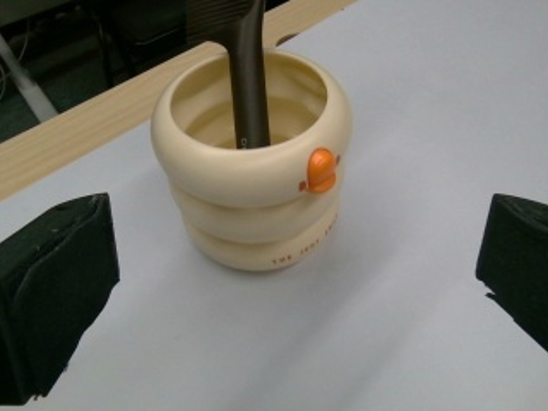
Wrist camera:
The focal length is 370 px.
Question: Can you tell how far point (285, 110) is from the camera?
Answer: 24 cm.

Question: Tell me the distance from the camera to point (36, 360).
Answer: 6 cm.

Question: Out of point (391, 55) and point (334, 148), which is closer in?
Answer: Point (334, 148).

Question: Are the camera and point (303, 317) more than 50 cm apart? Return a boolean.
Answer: False

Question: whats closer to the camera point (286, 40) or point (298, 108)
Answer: Point (298, 108).

